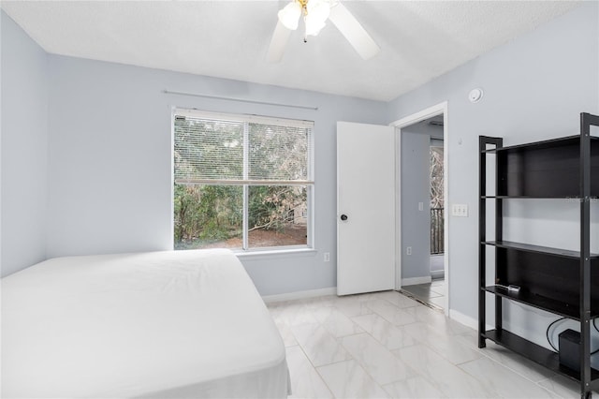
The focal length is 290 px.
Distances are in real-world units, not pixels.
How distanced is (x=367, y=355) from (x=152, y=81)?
3.03m

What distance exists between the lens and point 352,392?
1689 millimetres

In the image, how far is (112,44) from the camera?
2.35 metres

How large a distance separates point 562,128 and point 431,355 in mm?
1798

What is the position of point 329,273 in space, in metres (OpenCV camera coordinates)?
(0.36, 0.88, 3.44)

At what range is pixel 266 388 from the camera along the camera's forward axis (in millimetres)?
933

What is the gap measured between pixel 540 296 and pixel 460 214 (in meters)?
0.88

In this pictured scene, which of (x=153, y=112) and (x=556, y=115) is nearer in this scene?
(x=556, y=115)

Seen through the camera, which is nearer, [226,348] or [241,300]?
[226,348]

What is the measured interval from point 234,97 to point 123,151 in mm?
1193

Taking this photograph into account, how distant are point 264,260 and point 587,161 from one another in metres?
2.67

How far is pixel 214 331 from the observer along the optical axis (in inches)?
43.7

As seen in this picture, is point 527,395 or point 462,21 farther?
point 462,21

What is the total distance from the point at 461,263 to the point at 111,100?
11.7 feet

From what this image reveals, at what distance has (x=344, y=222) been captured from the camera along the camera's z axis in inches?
132

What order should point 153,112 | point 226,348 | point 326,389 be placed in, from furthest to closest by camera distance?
1. point 153,112
2. point 326,389
3. point 226,348

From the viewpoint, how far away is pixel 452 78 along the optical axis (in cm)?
277

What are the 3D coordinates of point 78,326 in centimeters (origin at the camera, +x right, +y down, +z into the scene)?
(-87, 50, 114)

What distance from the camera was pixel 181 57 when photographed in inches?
101

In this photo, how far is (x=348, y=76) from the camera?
2947 millimetres

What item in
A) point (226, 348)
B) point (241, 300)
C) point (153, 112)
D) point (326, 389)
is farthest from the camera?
point (153, 112)

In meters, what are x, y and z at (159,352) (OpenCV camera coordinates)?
(-0.47, 0.51, 0.96)

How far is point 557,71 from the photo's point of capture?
1971 mm
